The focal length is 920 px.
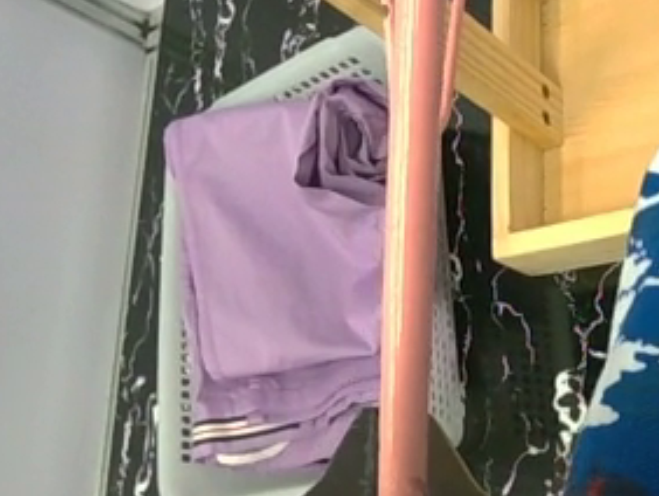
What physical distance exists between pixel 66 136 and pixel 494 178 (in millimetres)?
618

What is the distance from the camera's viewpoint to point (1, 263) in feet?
3.310

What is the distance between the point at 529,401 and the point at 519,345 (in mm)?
43

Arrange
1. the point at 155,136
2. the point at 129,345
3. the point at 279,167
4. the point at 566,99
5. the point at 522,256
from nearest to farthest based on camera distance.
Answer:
1. the point at 522,256
2. the point at 566,99
3. the point at 279,167
4. the point at 129,345
5. the point at 155,136

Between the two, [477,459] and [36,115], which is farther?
[36,115]

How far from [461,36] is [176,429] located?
1.254 feet

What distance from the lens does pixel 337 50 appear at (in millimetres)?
719

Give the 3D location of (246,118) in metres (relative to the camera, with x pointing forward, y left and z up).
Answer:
(0.760, 0.066, 0.104)

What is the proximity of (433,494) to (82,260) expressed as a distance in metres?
1.024

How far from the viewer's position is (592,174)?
641mm

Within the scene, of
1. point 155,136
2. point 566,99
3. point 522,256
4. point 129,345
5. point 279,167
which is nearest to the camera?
point 522,256

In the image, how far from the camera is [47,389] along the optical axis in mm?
1023

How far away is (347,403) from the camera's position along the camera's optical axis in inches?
26.84

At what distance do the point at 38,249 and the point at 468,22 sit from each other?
62.8 centimetres

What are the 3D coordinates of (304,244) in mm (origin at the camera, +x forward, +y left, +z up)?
(732, 18, 2)

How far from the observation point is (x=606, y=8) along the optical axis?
2.202 feet

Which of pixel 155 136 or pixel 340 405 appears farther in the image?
pixel 155 136

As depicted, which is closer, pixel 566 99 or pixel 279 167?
pixel 566 99

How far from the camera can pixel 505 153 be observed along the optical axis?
0.643 meters

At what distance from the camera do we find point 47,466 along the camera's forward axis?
1.009m

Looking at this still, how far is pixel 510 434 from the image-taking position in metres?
0.637

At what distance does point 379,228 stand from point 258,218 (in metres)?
0.129

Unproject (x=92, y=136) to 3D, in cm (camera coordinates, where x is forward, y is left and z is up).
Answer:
(111.6, 27.7, 12.9)
